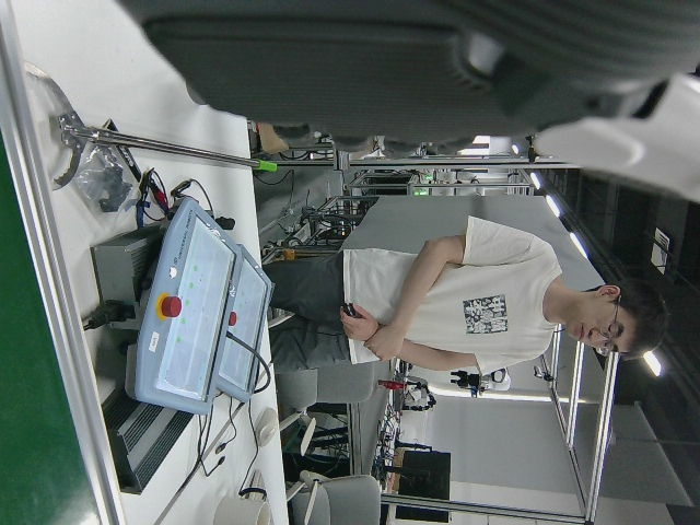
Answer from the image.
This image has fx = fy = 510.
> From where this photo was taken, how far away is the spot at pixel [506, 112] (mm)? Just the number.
89
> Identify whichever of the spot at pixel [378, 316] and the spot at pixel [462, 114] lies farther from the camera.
spot at pixel [378, 316]
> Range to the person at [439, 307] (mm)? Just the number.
1382
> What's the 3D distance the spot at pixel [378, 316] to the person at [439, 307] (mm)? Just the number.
167
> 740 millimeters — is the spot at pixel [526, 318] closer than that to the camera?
no
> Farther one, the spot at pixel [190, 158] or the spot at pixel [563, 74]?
spot at pixel [190, 158]
